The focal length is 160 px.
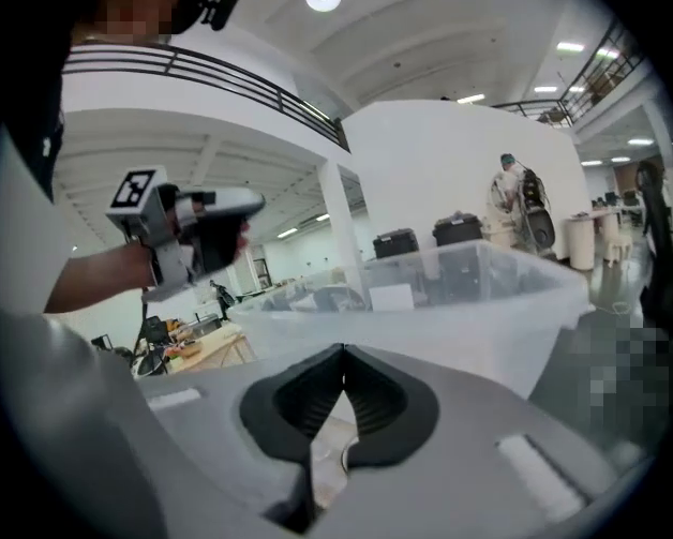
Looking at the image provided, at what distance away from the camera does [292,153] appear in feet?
5.65

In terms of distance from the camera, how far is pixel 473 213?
1.88 meters

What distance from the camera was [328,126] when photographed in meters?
2.57

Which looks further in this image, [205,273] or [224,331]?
[224,331]

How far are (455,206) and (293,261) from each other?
586.1 cm

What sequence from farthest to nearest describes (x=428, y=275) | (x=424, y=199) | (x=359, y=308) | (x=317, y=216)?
(x=317, y=216) > (x=424, y=199) > (x=359, y=308) > (x=428, y=275)

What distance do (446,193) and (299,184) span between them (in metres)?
2.68

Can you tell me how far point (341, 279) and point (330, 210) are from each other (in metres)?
1.84

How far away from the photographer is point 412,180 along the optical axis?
225.4 cm

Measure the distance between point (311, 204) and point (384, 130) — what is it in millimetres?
2876

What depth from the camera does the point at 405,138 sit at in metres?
2.10

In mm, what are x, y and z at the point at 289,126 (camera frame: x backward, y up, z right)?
(-1504, 1692, -574)

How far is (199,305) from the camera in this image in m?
4.41

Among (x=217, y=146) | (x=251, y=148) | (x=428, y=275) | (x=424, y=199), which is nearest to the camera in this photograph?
(x=428, y=275)

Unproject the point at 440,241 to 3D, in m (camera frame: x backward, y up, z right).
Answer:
(-1.748, 0.339, 1.283)

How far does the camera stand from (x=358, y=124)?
2460 mm

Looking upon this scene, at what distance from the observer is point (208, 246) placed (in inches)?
6.76

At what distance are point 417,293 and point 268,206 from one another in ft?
13.21

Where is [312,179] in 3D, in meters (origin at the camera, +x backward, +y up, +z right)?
(-2.812, 1.711, -0.470)

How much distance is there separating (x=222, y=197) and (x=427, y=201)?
2.77 m

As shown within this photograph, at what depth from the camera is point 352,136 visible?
260.4cm

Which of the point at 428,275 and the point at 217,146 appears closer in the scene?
the point at 428,275

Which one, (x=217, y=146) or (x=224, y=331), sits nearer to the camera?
(x=217, y=146)
